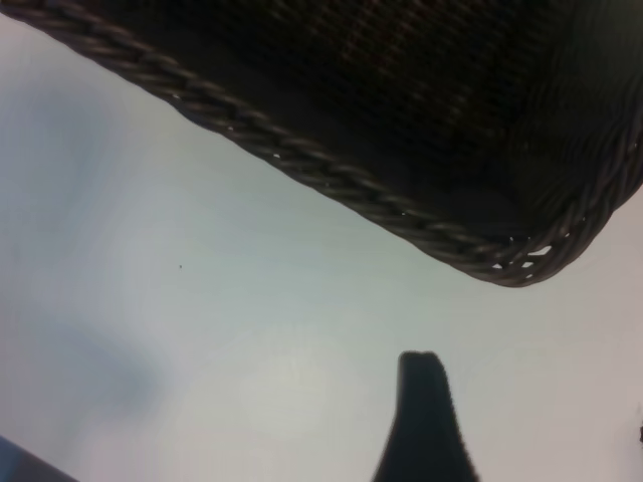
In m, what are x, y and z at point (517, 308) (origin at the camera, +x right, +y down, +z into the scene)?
(0.111, 0.045, 0.297)

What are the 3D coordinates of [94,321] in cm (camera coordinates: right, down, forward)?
(-14.9, 6.0, 33.6)

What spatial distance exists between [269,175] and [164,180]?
0.223 feet

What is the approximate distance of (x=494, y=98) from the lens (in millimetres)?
288

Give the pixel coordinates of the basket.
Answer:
[503, 261]

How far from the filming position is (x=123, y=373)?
1.104 feet

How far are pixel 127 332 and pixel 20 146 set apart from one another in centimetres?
13.8

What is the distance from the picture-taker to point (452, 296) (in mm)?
302

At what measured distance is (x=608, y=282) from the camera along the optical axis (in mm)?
290

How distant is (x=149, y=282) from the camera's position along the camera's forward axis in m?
0.331

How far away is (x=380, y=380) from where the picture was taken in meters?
0.316

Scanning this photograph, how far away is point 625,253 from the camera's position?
0.954 ft

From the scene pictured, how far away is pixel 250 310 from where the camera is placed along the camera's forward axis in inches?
12.70

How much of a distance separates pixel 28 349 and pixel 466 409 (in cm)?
28.1

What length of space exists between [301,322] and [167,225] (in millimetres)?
105
